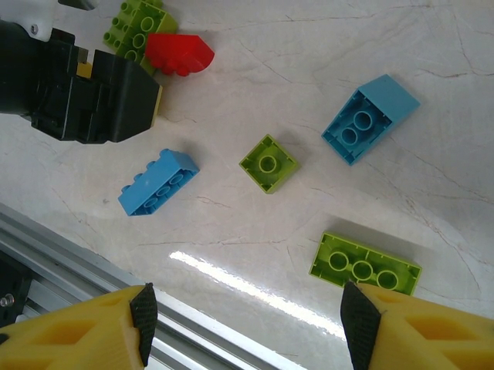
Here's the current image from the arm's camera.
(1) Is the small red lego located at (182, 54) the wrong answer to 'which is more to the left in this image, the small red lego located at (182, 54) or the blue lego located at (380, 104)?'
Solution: no
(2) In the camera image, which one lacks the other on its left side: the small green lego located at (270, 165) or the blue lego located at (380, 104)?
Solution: the small green lego
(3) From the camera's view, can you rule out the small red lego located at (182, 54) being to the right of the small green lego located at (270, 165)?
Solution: yes
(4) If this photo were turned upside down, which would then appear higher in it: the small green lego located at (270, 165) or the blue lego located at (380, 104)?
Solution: the small green lego
